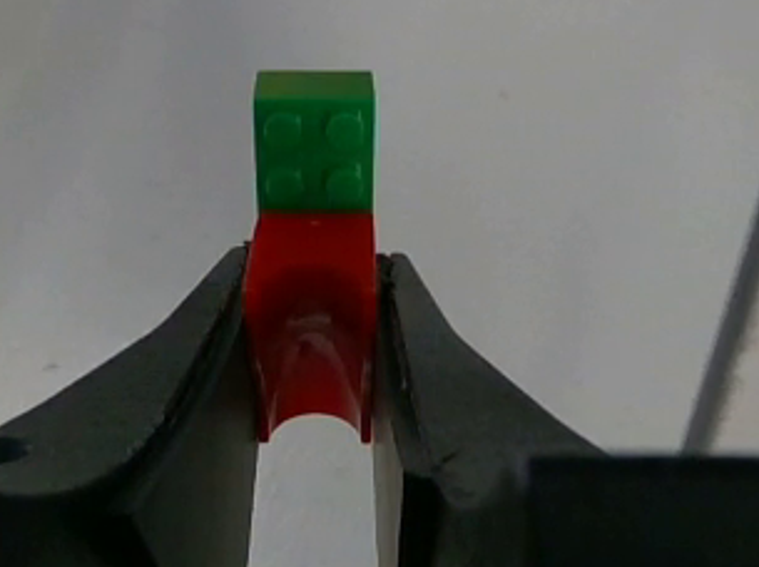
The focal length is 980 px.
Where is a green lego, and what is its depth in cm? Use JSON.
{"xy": [314, 113], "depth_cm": 12.2}
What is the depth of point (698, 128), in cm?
40.7
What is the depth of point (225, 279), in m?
0.126
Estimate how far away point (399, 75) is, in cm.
35.0
